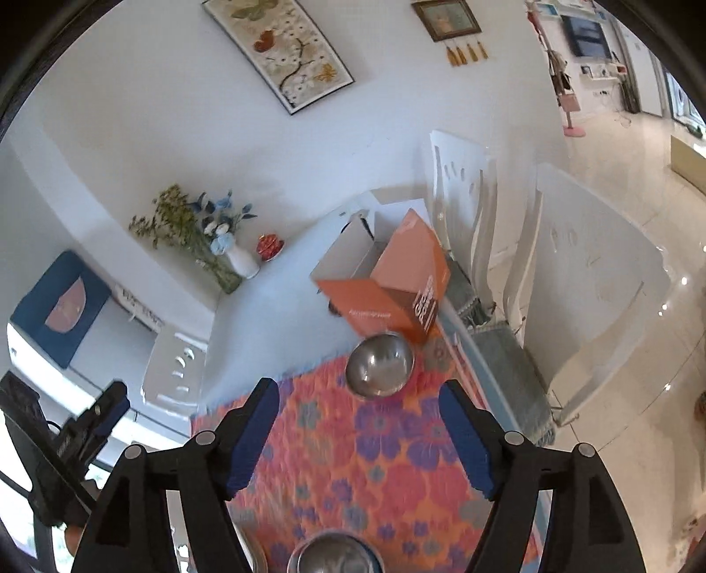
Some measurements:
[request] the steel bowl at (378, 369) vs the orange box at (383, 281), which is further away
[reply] It would be the steel bowl.
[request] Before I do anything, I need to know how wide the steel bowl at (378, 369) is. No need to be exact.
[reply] About 4 in.
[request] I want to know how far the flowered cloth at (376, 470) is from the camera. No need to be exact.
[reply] Around 13 in.
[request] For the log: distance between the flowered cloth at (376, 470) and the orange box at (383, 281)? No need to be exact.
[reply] Around 10 in.
